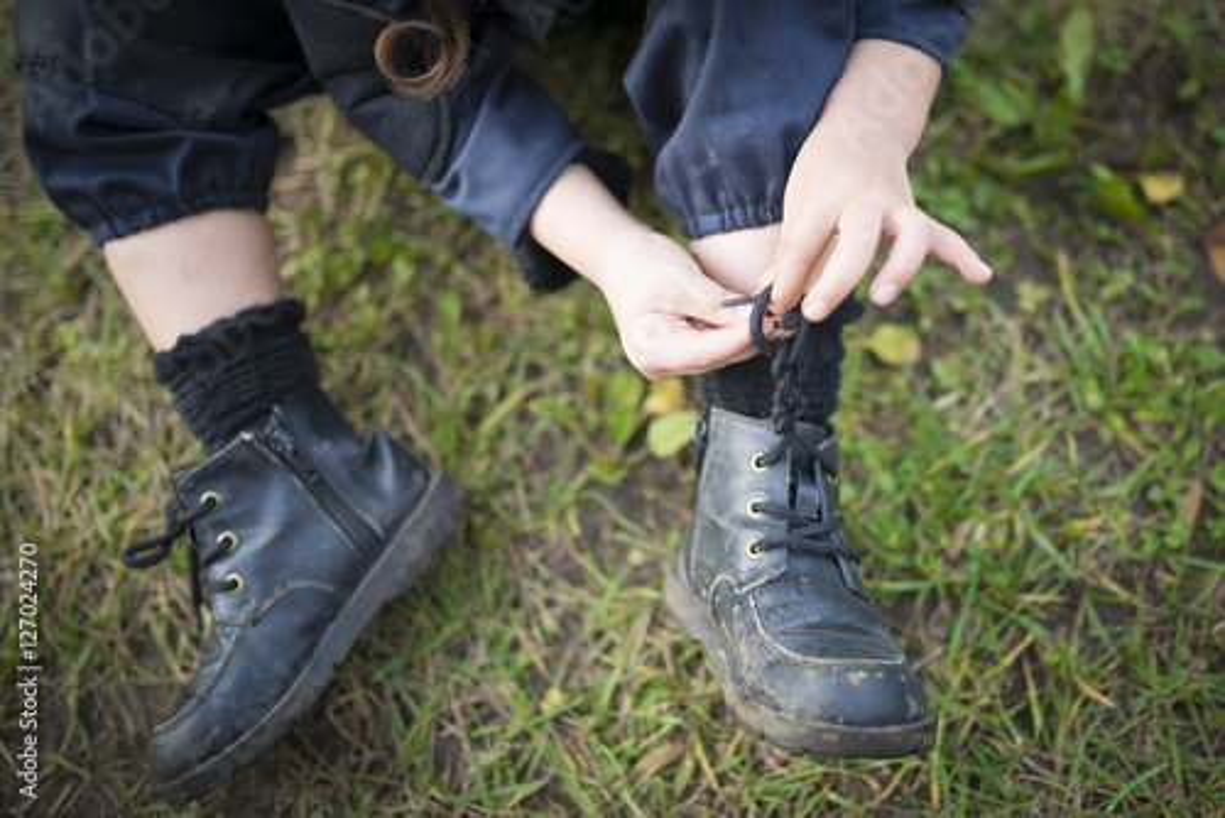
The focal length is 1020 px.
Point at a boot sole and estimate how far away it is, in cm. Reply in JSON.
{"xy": [339, 635], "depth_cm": 42.4}
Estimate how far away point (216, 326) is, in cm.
41.2
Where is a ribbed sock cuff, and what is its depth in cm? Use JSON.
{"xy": [238, 371], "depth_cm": 41.6}
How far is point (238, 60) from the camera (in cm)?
41.3
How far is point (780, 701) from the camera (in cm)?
35.6
